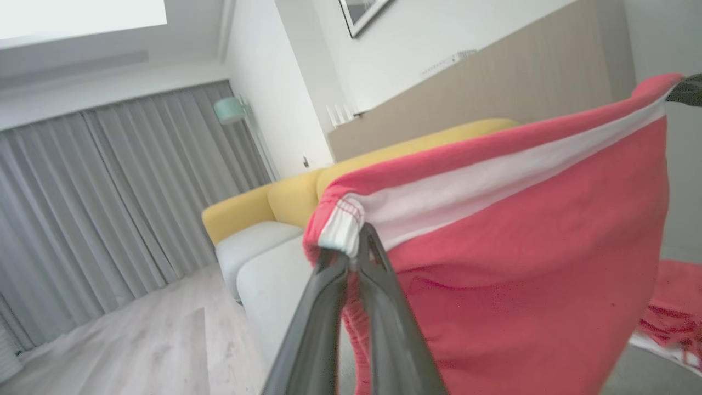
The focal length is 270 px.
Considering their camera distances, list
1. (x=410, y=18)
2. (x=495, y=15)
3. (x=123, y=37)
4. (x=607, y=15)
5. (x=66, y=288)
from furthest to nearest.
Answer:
1. (x=66, y=288)
2. (x=123, y=37)
3. (x=410, y=18)
4. (x=495, y=15)
5. (x=607, y=15)

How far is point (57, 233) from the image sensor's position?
254.0cm

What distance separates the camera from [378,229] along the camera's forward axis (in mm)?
107

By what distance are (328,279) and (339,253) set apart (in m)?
0.01

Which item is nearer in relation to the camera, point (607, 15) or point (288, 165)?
point (607, 15)

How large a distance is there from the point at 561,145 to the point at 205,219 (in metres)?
2.85

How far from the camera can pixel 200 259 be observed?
319.4cm

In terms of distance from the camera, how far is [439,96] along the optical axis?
3.426 ft

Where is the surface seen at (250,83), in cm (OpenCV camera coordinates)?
(-103.4, -130.2, 274.7)

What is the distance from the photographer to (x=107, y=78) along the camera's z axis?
2704 mm

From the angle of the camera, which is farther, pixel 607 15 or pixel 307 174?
pixel 307 174

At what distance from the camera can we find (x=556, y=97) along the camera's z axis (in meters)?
0.74

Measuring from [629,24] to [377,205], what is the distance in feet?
3.19

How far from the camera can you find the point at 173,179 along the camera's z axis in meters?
3.07

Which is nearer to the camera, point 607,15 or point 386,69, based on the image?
point 607,15

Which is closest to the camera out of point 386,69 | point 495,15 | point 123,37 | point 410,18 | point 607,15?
point 607,15

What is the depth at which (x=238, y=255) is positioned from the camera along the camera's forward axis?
169.0cm

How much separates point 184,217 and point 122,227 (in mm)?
595

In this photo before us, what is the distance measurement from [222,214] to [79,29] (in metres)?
1.80

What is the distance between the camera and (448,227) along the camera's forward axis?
0.12 meters

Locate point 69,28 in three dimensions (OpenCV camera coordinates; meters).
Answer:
(-2.119, -1.361, 1.857)

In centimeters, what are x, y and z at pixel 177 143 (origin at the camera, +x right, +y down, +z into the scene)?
(-202.8, -77.4, 309.9)

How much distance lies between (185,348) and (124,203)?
219.6 centimetres
